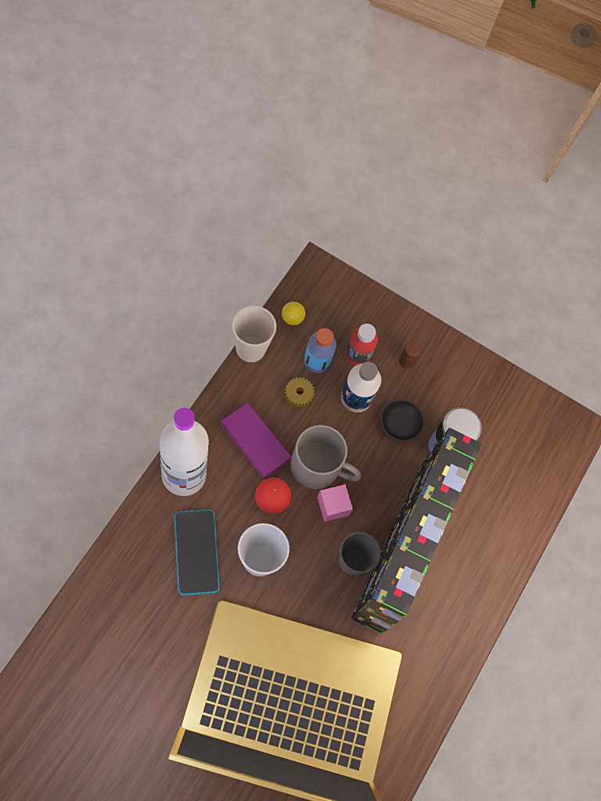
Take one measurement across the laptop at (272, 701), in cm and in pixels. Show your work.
Physical span ~ 31.6 cm
Endpoints: (194, 679), (384, 734)
Apparent span = sqrt((384 - 194)**2 + (734 - 679)**2) = 198 px
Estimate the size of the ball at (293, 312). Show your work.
Physical span ~ 4.1 cm
Endpoints: (285, 321), (301, 305)
Apparent span = sqrt((301 - 285)**2 + (321 - 305)**2) = 23 px
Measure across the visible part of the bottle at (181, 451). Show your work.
Physical span ~ 7.2 cm
Endpoints: (160, 451), (207, 451)
Apparent span = 207 - 160 = 47 px
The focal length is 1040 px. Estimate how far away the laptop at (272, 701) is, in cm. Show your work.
Distance from the camera = focal length * physical span / apparent span = 1040 * 31.6 / 198 = 166.0 cm
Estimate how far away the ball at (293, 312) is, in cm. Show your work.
Distance from the camera = focal length * physical span / apparent span = 1040 * 4.1 / 23 = 185.4 cm
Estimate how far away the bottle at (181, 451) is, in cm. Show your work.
Distance from the camera = focal length * physical span / apparent span = 1040 * 7.2 / 47 = 159.3 cm
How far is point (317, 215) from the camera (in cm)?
271.5
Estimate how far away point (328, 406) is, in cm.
186.3
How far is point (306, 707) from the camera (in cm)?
166.6
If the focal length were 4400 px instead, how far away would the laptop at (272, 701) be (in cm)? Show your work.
Distance from the camera = focal length * physical span / apparent span = 4400 * 31.6 / 198 = 702.2 cm
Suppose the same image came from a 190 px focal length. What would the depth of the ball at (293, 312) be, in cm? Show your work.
Distance from the camera = focal length * physical span / apparent span = 190 * 4.1 / 23 = 33.9 cm
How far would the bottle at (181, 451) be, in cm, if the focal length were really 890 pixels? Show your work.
Distance from the camera = focal length * physical span / apparent span = 890 * 7.2 / 47 = 136.3 cm
